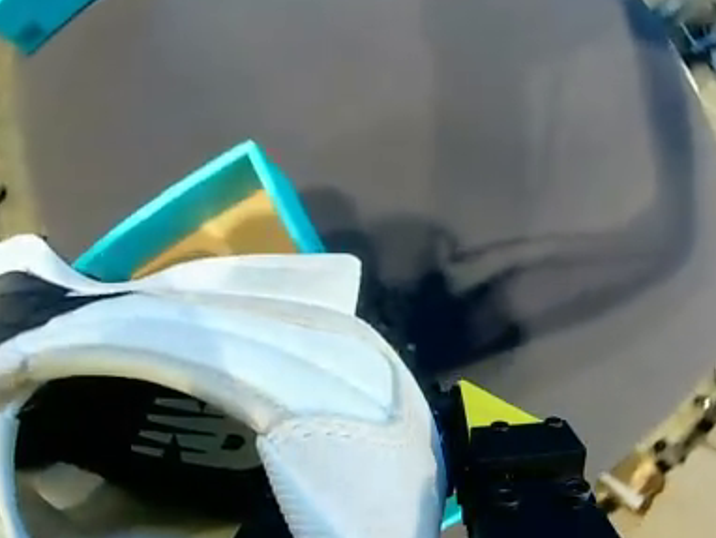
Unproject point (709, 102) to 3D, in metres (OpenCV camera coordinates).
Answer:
(1.638, -0.773, 1.194)

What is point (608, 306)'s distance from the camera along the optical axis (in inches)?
17.63

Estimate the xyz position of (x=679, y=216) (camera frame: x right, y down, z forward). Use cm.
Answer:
(47.4, -6.9, 44.4)

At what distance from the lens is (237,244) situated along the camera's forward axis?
42.2 cm

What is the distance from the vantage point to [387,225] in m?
0.430

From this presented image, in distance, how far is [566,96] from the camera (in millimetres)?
426

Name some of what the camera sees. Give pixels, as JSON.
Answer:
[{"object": "shoe", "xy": [171, 392]}, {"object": "box", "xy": [214, 214]}]

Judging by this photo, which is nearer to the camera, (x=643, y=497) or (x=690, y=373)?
(x=690, y=373)

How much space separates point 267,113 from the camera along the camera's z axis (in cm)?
41.7

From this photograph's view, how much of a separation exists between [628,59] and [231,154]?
1.832 feet

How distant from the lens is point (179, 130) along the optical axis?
41.5 centimetres

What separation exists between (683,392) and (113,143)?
91.1cm

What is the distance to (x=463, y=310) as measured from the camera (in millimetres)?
440

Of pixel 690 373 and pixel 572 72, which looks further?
pixel 690 373

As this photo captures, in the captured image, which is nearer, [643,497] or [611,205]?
[611,205]

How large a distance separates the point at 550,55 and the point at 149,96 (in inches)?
20.51

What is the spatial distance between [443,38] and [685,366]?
61.8 cm

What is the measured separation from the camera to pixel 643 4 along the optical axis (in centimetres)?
41.6
